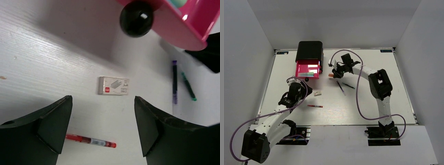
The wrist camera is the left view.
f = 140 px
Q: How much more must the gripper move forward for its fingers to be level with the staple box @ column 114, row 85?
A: about 6.4 centimetres
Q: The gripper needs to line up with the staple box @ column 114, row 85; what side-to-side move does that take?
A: 1.7 centimetres right
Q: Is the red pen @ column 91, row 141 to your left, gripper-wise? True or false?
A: true
